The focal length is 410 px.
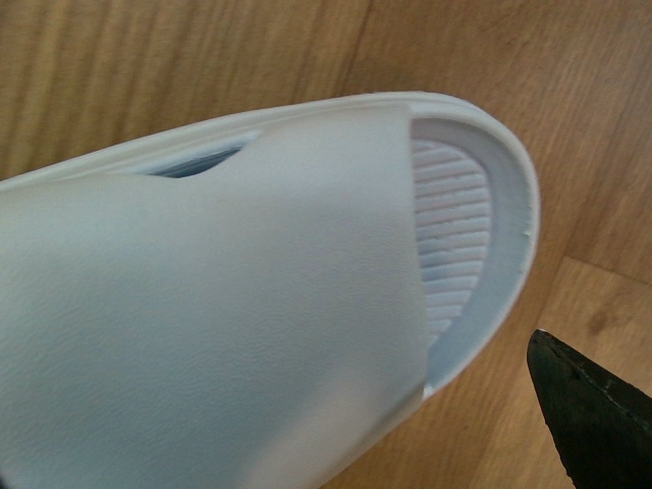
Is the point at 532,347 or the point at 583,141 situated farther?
the point at 583,141

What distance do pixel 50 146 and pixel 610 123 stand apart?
0.181 meters

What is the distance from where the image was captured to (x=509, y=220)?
0.134 meters

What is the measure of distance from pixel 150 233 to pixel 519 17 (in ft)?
0.426

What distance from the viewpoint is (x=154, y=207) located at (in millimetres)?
76

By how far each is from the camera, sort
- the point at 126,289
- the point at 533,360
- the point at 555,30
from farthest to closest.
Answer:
the point at 555,30 → the point at 533,360 → the point at 126,289

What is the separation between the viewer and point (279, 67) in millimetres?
107

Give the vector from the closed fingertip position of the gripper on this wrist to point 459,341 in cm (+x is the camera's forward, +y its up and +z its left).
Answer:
(3.8, -0.9, -3.8)

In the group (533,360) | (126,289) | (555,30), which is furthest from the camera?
(555,30)

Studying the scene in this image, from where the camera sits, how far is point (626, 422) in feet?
0.229

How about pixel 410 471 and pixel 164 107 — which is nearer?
pixel 164 107

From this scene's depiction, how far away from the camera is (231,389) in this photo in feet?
0.249

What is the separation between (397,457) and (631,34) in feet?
0.578

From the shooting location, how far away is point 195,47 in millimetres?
99

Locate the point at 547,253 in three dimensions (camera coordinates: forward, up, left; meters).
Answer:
(0.153, -0.001, -0.084)

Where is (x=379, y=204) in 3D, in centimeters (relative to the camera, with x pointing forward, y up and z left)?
(8.8, 1.0, -1.2)

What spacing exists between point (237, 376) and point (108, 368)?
22mm

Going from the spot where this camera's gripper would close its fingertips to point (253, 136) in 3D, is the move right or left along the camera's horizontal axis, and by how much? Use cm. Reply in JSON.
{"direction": "left", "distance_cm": 2.3}

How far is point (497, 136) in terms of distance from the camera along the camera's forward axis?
0.121m

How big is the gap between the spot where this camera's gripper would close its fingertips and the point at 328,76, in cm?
7.1

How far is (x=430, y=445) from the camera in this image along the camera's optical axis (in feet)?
0.504

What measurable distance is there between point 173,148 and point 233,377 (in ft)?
0.170

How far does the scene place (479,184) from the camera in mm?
127

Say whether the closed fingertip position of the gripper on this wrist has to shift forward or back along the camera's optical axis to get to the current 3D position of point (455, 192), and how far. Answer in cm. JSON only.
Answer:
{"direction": "forward", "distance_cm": 2.4}

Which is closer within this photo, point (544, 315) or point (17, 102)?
point (17, 102)

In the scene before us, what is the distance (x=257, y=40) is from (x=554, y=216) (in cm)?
12.0

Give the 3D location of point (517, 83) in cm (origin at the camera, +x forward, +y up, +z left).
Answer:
(13.3, 5.5, -6.3)
